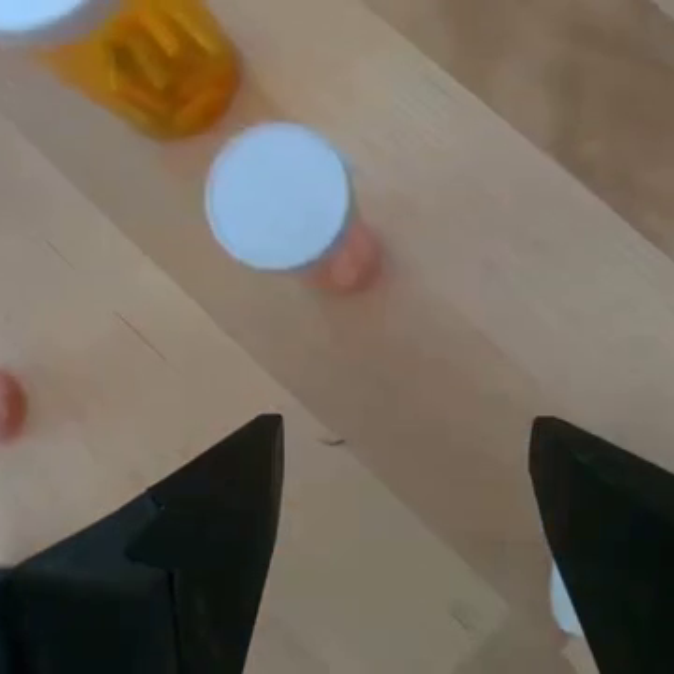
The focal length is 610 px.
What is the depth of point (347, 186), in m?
0.104
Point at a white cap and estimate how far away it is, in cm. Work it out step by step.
Pixel: (278, 186)
Opposite edges: (278, 124), (278, 270)
Apparent span = 270 − 124 = 146 px
Physical span ≈ 2.6 cm
Distance = focal length × physical span / apparent span = 610 × 2.6 / 146 = 10.9 cm
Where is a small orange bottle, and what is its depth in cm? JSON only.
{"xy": [141, 53], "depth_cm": 15.6}
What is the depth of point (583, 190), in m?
0.157
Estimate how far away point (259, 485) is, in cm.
8.5
